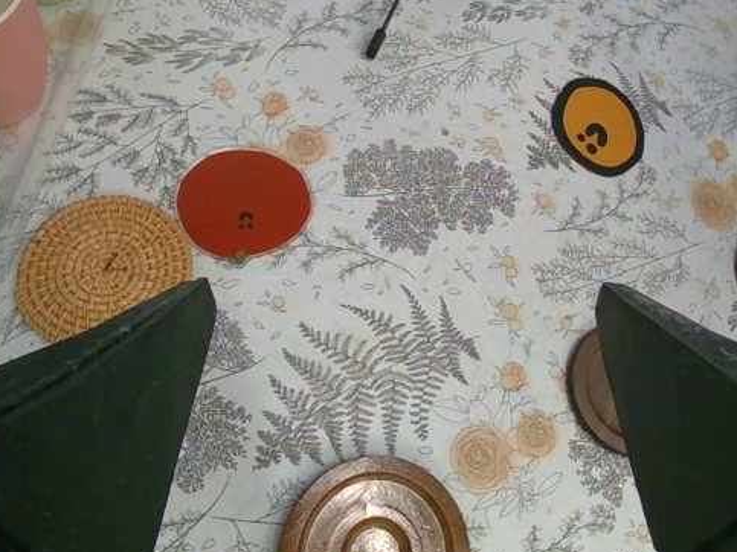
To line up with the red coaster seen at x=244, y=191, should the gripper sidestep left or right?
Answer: Left.
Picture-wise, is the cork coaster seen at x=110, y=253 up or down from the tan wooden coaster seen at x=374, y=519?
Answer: Up.
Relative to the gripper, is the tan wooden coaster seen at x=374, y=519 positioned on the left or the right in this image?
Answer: Left.
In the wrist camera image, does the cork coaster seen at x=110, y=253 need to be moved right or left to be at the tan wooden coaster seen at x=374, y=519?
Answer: Right.
